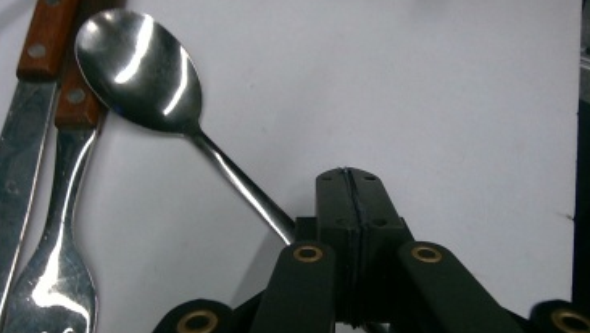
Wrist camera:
How far away from the viewer does the shiny silver steel spoon near (x=137, y=68) sit (mm)?
=> I'd say 128 millimeters.
Compare the depth of the spot at pixel (x=494, y=66) and the spot at pixel (x=31, y=110); which is closer to the camera?
=> The spot at pixel (x=31, y=110).
please estimate depth for the spot at pixel (x=66, y=189)
Answer in mm.
=> That's 118 millimeters.
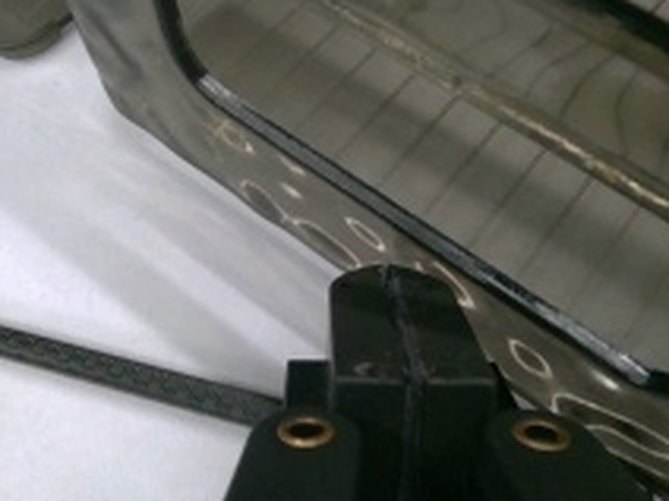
How far away from the viewer does the spot at pixel (x=642, y=445) sit (mm)?
=> I'd say 96 millimeters.
Compare the depth of the spot at pixel (x=370, y=212) and the spot at pixel (x=23, y=80); which is closer to the camera?
=> The spot at pixel (x=370, y=212).
please estimate depth for the spot at pixel (x=437, y=319)
Answer in mm.
=> That's 84 millimeters.
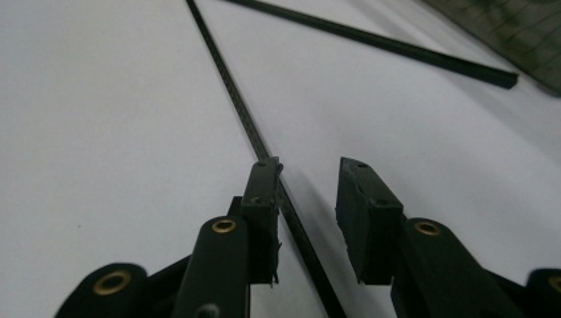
How far away from the viewer does the spot at pixel (x=54, y=89) sit (mm)?
=> I'd say 159 millimeters.
Compare the depth of the spot at pixel (x=70, y=48) and the spot at pixel (x=23, y=233); which is closer to the camera?
=> The spot at pixel (x=23, y=233).
please estimate depth for the spot at pixel (x=293, y=97)
Answer in mm.
=> That's 145 millimeters.
